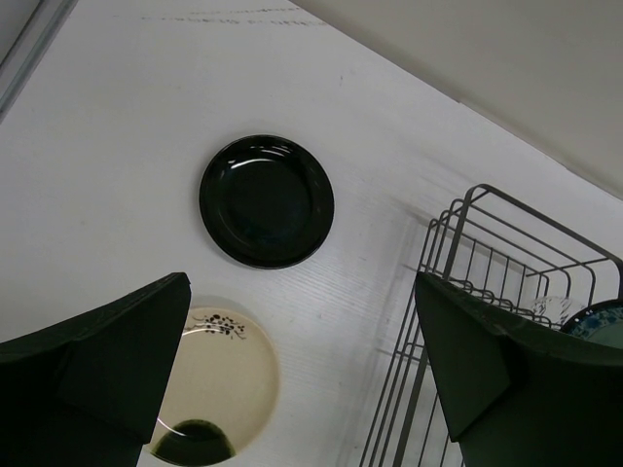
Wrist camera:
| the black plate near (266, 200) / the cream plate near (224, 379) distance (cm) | 19.5 |
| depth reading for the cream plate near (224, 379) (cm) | 39.0 |
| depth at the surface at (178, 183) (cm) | 40.4 |
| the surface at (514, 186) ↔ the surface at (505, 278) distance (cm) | 14.1 |
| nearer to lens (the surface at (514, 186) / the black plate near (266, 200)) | black plate near (266, 200) |
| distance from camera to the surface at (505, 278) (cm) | 53.5 |
